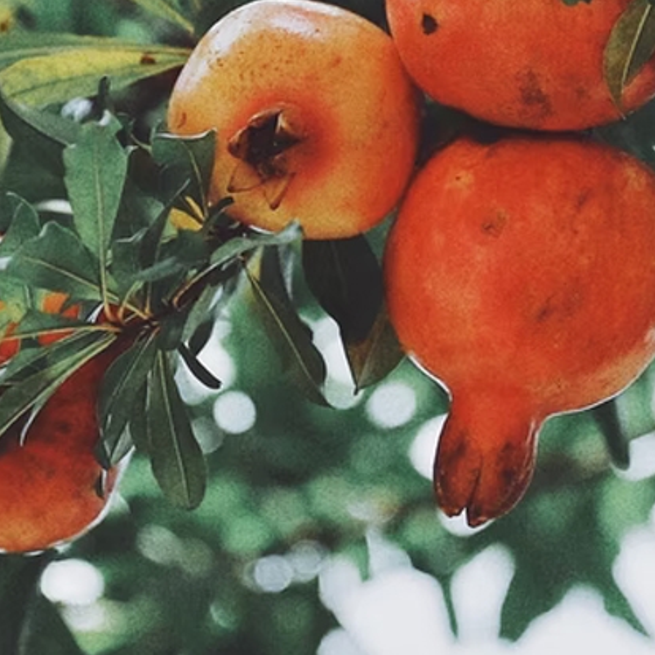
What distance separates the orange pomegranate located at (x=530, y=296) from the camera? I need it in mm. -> 675 mm
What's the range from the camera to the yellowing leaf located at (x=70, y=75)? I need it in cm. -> 75.0 cm
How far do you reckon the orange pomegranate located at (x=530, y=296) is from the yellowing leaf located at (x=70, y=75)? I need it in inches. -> 5.9 in
